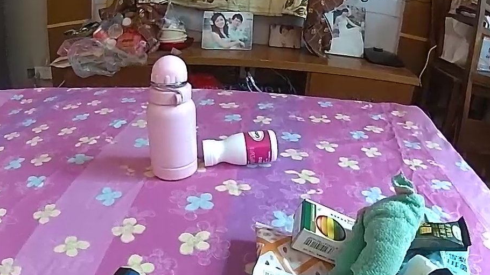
Rotate the picture 90 degrees clockwise: which edge, top or bottom, is the green cloth at pixel (382,243) now closer to? Answer in JSON.
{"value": "bottom"}
If something struck the green cloth at pixel (382,243) on its right as seen in the photo, would the green cloth at pixel (382,243) move toward the edge or the middle of the frame? Answer in JSON.
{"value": "the middle"}
